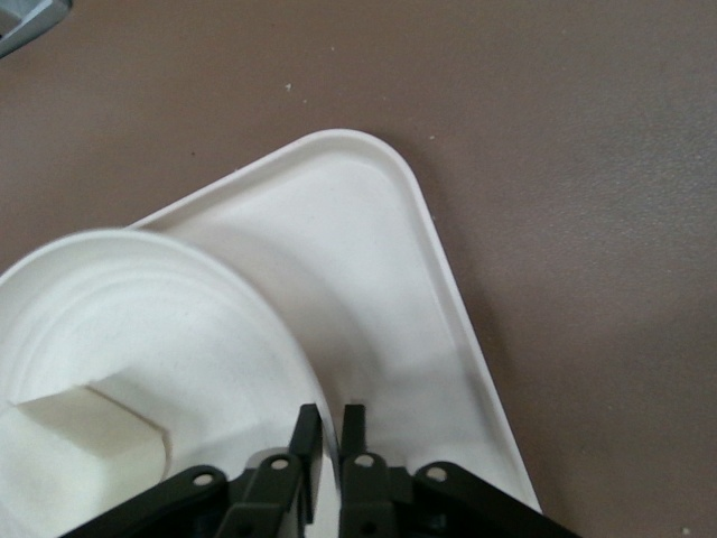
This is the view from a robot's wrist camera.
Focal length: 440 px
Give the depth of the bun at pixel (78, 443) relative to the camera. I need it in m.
about 0.156 m
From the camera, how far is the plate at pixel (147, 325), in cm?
about 18.4 cm
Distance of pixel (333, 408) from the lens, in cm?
about 16.7 cm
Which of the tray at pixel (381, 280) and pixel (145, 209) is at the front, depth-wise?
the tray at pixel (381, 280)
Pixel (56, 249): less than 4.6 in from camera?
no
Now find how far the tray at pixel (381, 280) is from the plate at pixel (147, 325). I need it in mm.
about 103 mm
